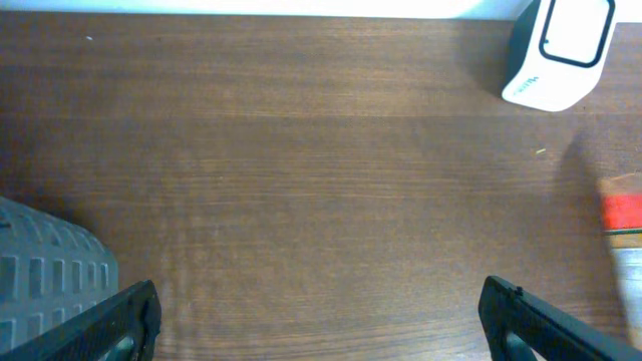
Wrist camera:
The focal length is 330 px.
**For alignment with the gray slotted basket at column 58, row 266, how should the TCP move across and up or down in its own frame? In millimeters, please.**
left by 189, then down by 84

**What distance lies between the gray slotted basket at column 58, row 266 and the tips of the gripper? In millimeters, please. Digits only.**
234

